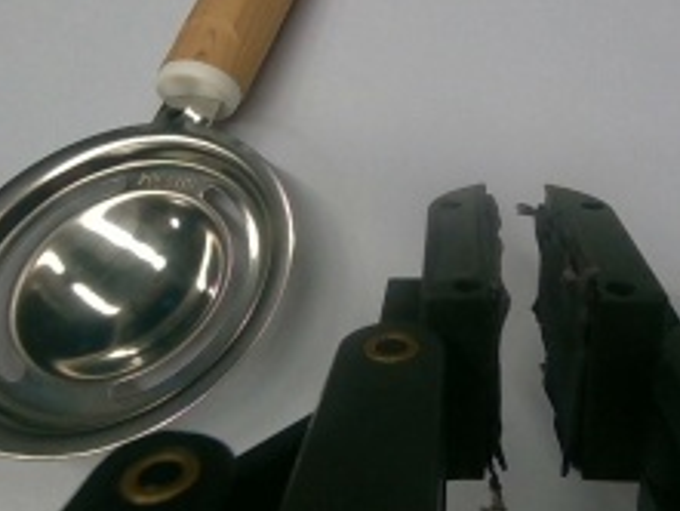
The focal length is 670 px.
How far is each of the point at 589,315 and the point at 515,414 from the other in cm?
5.7

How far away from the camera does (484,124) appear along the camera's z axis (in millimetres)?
158

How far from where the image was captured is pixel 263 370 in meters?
0.138

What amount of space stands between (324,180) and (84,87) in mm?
75

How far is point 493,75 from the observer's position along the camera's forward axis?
6.48 inches

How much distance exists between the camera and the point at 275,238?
0.140 metres

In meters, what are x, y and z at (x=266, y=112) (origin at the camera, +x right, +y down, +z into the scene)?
(-0.018, -0.036, 0.171)

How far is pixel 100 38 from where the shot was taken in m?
0.196

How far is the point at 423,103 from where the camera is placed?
0.164 meters

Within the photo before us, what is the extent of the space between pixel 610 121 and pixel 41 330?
0.130 metres

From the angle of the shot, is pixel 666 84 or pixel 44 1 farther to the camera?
pixel 44 1

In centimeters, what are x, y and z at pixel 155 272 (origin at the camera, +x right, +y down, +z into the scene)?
(-3.6, 0.3, 14.2)

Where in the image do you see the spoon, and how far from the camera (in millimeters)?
(121, 287), 142 millimeters

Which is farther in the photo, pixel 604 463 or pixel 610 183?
pixel 610 183

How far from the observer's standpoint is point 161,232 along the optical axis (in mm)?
145

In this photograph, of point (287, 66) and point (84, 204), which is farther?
point (287, 66)

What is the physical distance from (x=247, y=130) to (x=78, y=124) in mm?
45

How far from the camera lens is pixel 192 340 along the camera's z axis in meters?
0.135
